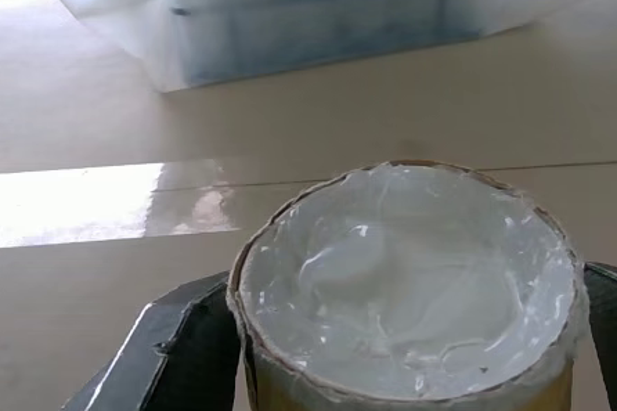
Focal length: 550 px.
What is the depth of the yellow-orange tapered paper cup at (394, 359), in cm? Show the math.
True size ≈ 4.6 cm
Edge pixels: (244, 359), (573, 359)
Size in the image = 573 − 244 = 329 px
Distance from the camera = focal length × true size / size in the image = 550 × 4.6 / 329 = 7.7 cm
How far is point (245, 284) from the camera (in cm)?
8.4
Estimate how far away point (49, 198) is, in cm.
24.3
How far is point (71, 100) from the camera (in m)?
0.33
